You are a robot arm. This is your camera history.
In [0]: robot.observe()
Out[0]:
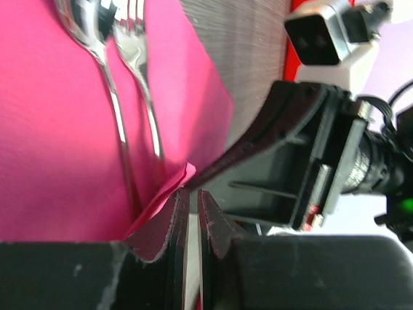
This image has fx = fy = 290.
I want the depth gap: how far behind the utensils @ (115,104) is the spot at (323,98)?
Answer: About 2.2 inches.
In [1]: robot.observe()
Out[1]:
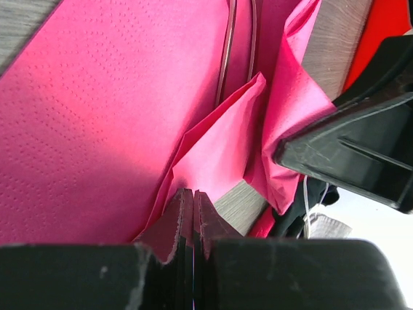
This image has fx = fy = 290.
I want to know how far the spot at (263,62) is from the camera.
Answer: Looks like 6.5 inches.
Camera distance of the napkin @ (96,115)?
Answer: Looks like 3.7 inches.
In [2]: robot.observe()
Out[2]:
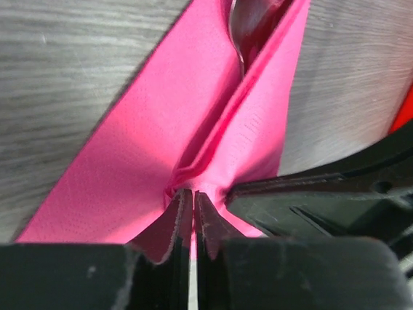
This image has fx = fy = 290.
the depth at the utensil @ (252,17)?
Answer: Approximately 5.1 inches.
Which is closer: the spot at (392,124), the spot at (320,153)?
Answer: The spot at (320,153) is nearer.
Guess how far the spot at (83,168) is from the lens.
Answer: 4.2 inches or so.
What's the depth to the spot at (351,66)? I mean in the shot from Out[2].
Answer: Its depth is about 9.4 inches.
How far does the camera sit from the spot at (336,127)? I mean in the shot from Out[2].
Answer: The camera is 11.0 inches from the spot at (336,127).
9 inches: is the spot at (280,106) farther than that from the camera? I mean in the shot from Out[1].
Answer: No
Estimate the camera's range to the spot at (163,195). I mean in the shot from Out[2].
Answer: Roughly 5.5 inches.
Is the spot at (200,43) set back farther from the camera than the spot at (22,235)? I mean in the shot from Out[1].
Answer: Yes
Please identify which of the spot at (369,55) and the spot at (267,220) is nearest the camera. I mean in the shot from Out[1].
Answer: The spot at (267,220) is the nearer one.
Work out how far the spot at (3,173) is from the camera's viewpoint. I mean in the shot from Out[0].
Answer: The spot at (3,173) sits about 3.5 inches away.
